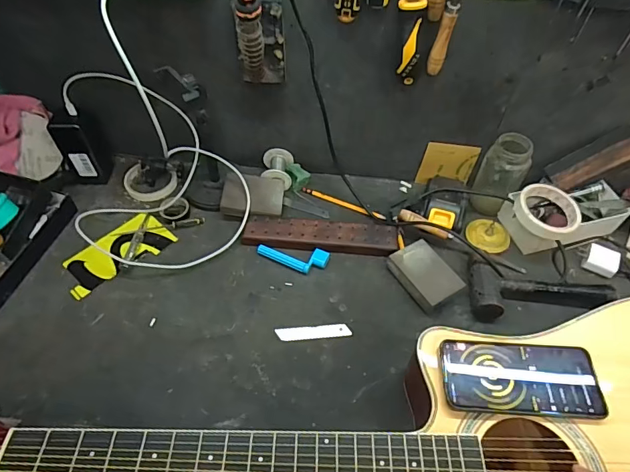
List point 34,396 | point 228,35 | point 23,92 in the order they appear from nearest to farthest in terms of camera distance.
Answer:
point 34,396
point 228,35
point 23,92

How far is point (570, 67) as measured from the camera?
0.604 m

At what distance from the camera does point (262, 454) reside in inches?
16.70

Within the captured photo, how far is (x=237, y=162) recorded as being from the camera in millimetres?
788

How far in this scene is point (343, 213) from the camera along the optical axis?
75.5 centimetres

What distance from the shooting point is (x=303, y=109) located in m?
0.717

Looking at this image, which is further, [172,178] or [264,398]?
[172,178]

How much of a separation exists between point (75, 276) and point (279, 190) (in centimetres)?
34.0

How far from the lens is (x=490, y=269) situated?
0.651 metres

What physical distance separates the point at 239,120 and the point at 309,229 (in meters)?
0.217

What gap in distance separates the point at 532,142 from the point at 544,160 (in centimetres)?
4.8

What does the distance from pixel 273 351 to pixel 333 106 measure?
0.393 metres

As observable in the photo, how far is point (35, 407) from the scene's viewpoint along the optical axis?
0.549m

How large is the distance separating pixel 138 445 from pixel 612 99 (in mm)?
763

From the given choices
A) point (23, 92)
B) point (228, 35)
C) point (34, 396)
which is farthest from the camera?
point (23, 92)

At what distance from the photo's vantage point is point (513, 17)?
0.567 metres

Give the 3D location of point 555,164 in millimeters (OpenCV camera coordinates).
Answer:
(392, -117, 712)

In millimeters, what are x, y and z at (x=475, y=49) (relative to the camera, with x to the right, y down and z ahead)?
(223, -258, 606)

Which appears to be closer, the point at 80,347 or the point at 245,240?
the point at 80,347

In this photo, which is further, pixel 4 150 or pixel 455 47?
pixel 4 150

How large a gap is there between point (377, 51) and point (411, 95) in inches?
3.65

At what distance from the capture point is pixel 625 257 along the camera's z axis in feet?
2.306

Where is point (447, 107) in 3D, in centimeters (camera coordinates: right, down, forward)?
(20.5, -19.9, 67.6)
